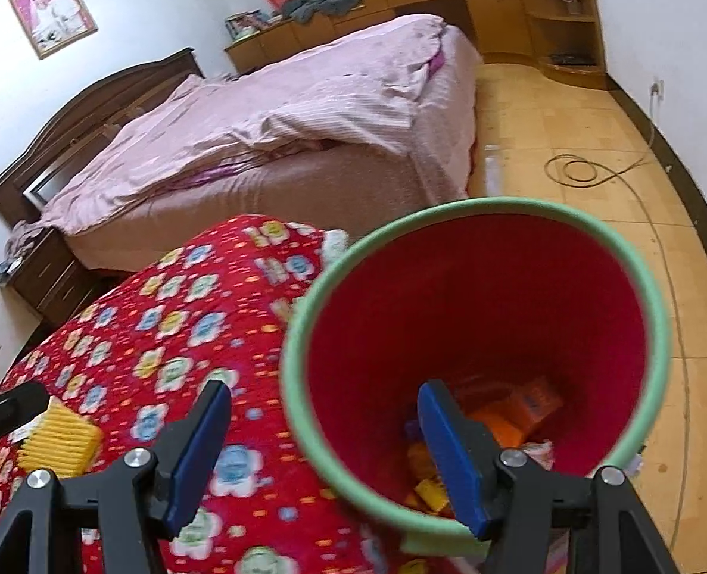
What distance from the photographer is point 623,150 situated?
3.802 feet

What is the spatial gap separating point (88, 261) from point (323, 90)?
1.56 metres

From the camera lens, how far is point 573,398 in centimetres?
31.2

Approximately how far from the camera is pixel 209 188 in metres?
0.95

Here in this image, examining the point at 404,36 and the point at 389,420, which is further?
the point at 404,36

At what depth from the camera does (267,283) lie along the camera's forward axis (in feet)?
1.15

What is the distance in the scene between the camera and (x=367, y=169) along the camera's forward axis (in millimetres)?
743

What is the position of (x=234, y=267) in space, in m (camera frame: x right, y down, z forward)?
(-0.125, -0.021, 0.370)

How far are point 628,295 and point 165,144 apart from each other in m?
1.78

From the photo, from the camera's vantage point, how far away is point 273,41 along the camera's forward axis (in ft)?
9.10

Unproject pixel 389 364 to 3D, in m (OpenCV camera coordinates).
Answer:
(0.034, 0.071, 0.332)

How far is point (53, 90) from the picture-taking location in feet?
5.07

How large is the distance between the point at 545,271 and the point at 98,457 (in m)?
0.42

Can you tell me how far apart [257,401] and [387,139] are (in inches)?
24.07

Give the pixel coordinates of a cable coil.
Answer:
[581, 169]

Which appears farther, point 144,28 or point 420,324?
point 144,28

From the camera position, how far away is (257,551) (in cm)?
15.9

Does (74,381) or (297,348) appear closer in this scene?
(297,348)
